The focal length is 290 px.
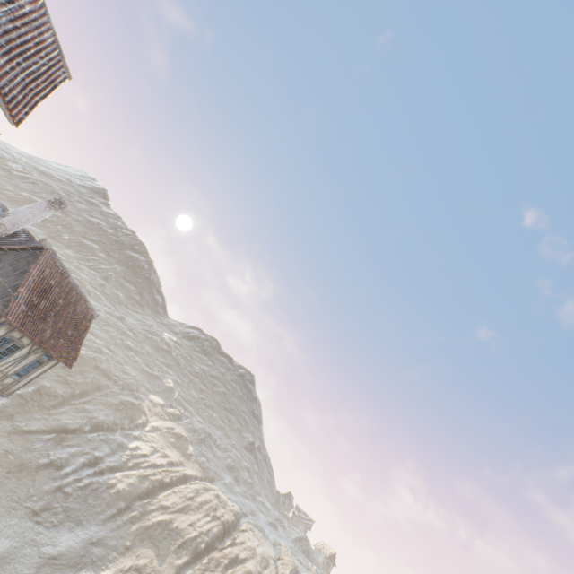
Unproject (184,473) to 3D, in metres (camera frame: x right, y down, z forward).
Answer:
(-15.70, 28.59, 43.88)

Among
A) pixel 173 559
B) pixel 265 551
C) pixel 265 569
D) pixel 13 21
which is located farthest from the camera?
pixel 265 551

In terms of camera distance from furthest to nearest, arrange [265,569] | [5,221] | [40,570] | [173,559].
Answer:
[265,569] > [173,559] > [40,570] > [5,221]

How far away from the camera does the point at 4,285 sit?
1283 cm

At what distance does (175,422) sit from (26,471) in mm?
32918

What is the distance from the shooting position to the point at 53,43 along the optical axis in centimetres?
1033

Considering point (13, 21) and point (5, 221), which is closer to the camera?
point (13, 21)

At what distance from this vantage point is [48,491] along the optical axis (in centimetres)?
2709

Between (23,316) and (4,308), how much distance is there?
2.59 ft

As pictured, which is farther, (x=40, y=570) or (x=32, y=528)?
(x=32, y=528)

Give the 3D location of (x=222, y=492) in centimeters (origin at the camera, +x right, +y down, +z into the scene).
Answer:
(-1068, 3429, 4781)

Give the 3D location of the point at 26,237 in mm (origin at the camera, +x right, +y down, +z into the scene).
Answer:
(-15447, -2951, 17016)

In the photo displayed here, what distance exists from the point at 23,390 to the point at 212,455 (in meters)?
38.3

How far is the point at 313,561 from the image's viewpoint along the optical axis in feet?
202

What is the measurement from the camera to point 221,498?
44.3 meters

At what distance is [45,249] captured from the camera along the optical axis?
13.9m

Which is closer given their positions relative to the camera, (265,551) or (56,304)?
(56,304)

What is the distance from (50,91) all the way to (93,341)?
55437 millimetres

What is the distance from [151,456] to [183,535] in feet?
41.5

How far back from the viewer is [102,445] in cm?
3628

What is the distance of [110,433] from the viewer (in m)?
39.0

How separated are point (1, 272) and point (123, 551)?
1183 inches

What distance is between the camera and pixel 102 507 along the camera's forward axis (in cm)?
2977
